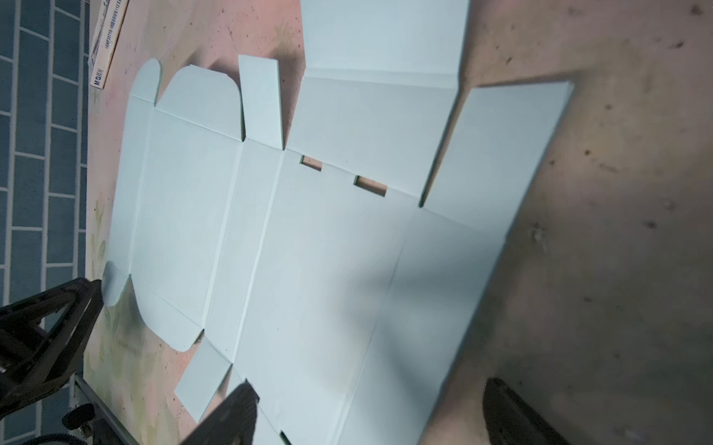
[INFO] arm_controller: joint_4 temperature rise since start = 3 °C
How far does the camera sit from the spot at (484, 179)? Give it in millimetres. Answer in a sentence. In this image, the depth of the spot at (484, 179) is roughly 102 mm.
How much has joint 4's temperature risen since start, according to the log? 3 °C
How far away does the paper box at (307, 236) sit from the point where this was shot? Give it in millimetres. Answer in a sentence. The distance from the camera to the paper box at (307, 236) is 152 mm.
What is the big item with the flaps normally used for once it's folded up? Holding or packing things
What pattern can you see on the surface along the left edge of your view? It has a brick-like pattern of dark blue-grey rectangles separated by pale lines.
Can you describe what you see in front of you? A pale, unfolded box with several flaps and two small slots lies on a mottled pinkish-brown surface. Part of a small, narrow printed item shows at the top left, next to a dark tiled area. Black gripper parts show at the left and bottom edges.
What's the z-distance of the spot at (627, 56) from the camera? Give it in millimetres. Answer in a sentence. The spot at (627, 56) has a depth from the camera of 81 mm.
